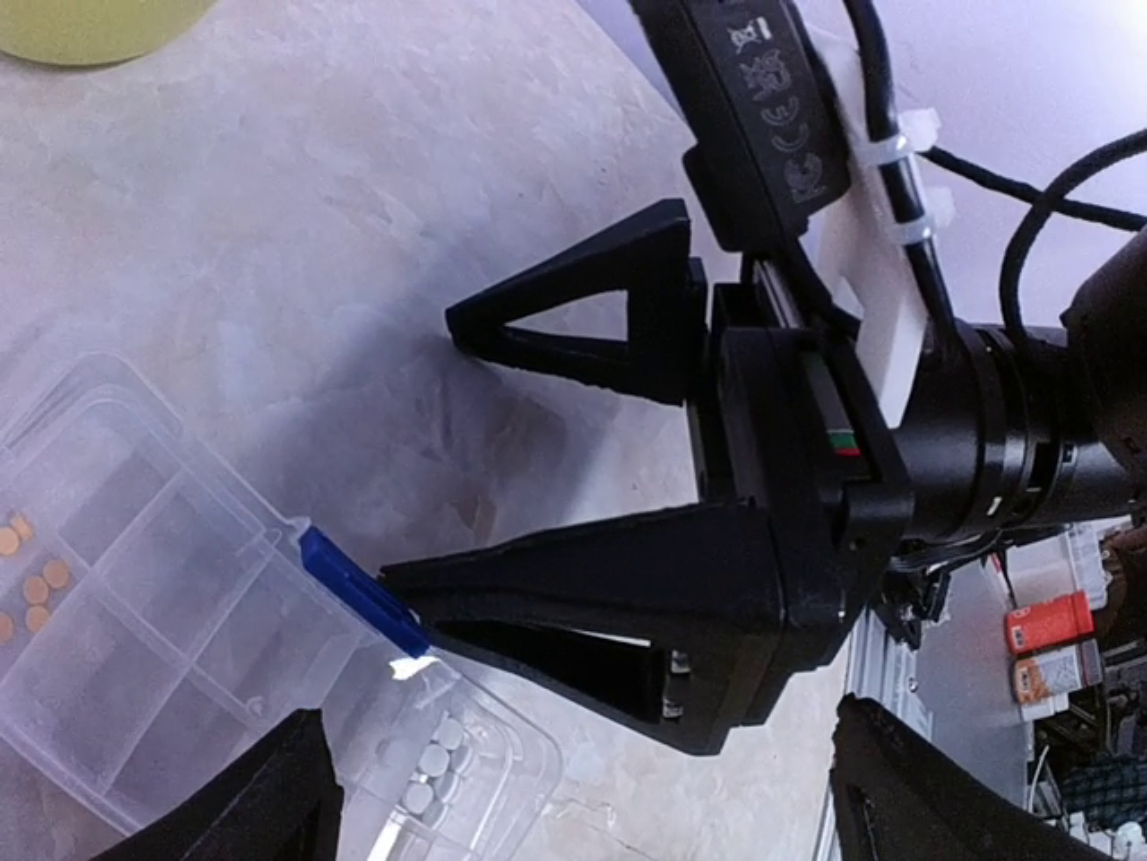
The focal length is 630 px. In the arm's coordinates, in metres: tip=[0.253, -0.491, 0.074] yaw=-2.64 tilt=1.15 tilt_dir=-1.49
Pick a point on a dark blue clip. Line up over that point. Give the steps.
Dark blue clip: pixel (325, 560)
Spot straight below the gripper: (401, 746)
Error right in the picture ≈ -0.036 m
Error up in the picture ≈ 0.031 m
Picture right, in the arm's axes = (cos(yaw), sin(yaw)) = (cos(-2.64), sin(-2.64)) = (-0.877, -0.481)
Picture up, in the arm's axes = (-sin(yaw), cos(yaw)) = (0.481, -0.877)
Move = error right × picture right + error up × picture up = -0.036 × (-0.877, -0.481) + 0.031 × (0.481, -0.877) = (0.046, -0.010) m
New position = tip + move = (0.253, -0.491) + (0.046, -0.010) = (0.299, -0.501) m
Distance to move = √(0.046² + (-0.010)²) = 0.047 m
Already lined up (within 0.02 m)? 0.047 ≥ 0.02, so no
